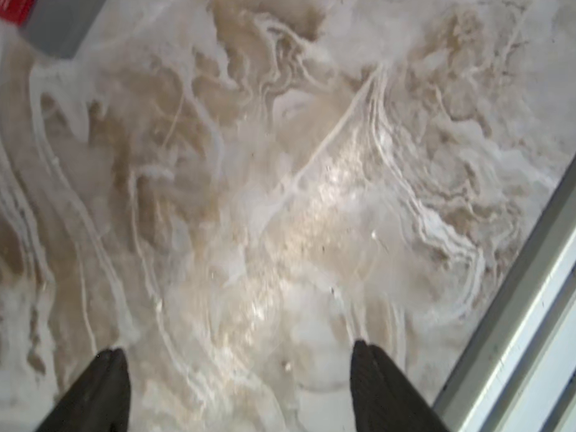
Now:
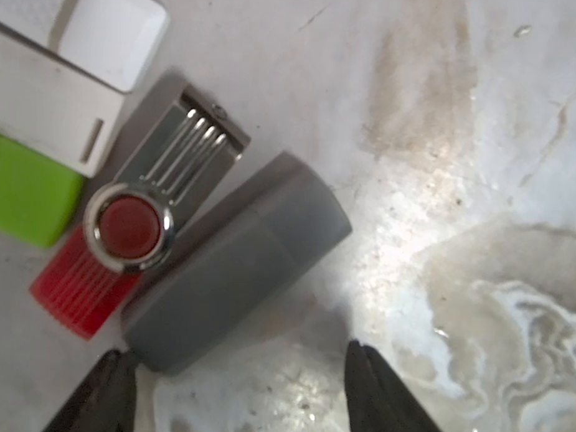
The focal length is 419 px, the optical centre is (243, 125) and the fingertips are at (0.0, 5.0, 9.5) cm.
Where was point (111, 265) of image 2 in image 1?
out of view
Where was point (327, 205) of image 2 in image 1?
out of view
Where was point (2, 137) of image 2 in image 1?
out of view
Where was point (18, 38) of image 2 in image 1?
out of view
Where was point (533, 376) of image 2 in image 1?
[279, 78]
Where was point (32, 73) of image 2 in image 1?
out of view
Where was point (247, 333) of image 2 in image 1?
[96, 32]
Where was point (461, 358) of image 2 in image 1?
[235, 62]
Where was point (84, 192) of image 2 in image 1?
out of view
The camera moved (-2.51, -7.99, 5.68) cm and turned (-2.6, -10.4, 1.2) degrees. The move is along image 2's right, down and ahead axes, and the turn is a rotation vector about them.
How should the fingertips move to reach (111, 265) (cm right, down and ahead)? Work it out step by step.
In image 1: out of view, so can't triangulate
Depth ≈ 8.0 cm
Right of the camera ≈ -2.5 cm
Down from the camera ≈ 2.5 cm
Offset = (right, down, depth) − fingertips = (-2.5, 2.5, 8.0) − (0.0, 5.0, 9.5) = (-2.5, -2.5, -1.5) cm
Would closing now pinch that exact spot? no
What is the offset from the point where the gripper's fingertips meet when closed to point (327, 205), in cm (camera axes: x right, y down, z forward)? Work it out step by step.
In image 1: out of view, so can't triangulate
Depth ≈ 8.5 cm
Right of the camera = (x − centre x) × depth / focal length = (327 − 243) × 8.5 / 419 = 1.7 cm
Down from the camera = (y − centre y) × depth / focal length = (205 − 125) × 8.5 / 419 = 1.6 cm
Offset = (right, down, depth) − fingertips = (1.7, 1.6, 8.5) − (0.0, 5.0, 9.5) = (1.7, -3.4, -1.0) cm
Would closing now pinch that exact spot? no
